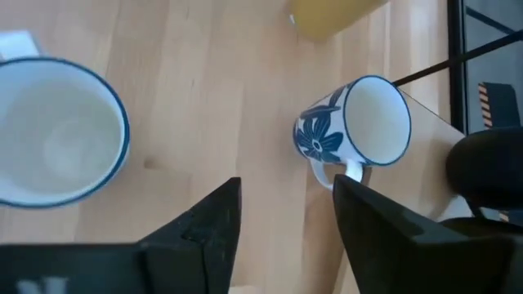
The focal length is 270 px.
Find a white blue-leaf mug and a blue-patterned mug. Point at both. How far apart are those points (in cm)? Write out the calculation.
White blue-leaf mug: at (73, 130), depth ≈ 23.2 cm
Blue-patterned mug: at (353, 129), depth ≈ 23.1 cm
Gap across the image ≈ 24.7 cm
Depth gap = 23.2 - 23.1 = 0.1 cm
Straight-line distance = sqrt(gap across the image^2 + depth gap^2) = sqrt(24.7^2 + 0.1^2) = 24.7 cm
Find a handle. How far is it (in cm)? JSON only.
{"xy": [355, 167], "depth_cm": 23.8}
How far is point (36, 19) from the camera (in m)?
0.23
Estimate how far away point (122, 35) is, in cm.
26.2
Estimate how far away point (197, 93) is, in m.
0.28
